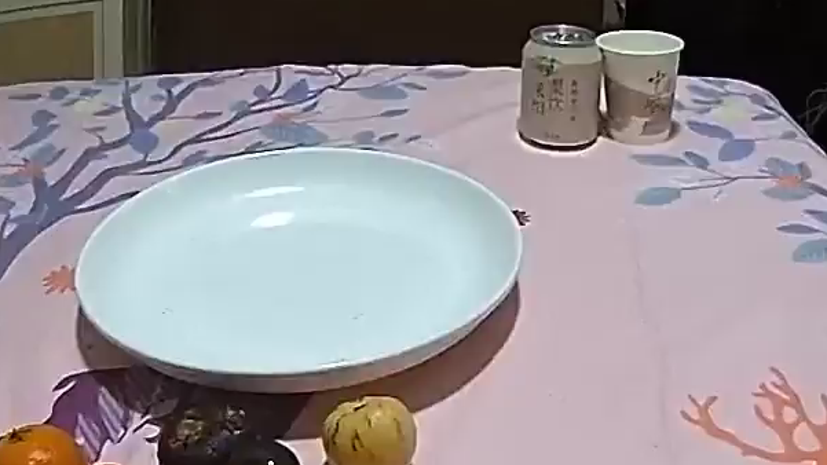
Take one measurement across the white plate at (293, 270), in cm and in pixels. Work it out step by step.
True size ~ 25.3 cm
Opposite edges: (76, 269), (518, 269)
Apparent size = 518 - 76 = 442 px
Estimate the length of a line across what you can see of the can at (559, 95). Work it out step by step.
True size ~ 10.1 cm
Opposite edges: (556, 148), (564, 24)
Apparent size = sqrt((564 - 556)**2 + (148 - 24)**2) = 124 px
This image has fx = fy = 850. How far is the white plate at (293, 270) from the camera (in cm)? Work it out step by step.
Depth = focal length * true size / apparent size = 850 * 25.3 / 442 = 48.7 cm
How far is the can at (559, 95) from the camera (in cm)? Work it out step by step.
Depth = focal length * true size / apparent size = 850 * 10.1 / 124 = 69.2 cm
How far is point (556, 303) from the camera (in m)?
0.487
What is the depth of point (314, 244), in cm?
53.4
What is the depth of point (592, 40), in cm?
64.1
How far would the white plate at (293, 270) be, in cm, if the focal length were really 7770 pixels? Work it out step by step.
Depth = focal length * true size / apparent size = 7770 * 25.3 / 442 = 444.8 cm
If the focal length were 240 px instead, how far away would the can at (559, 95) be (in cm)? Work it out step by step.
Depth = focal length * true size / apparent size = 240 * 10.1 / 124 = 19.5 cm
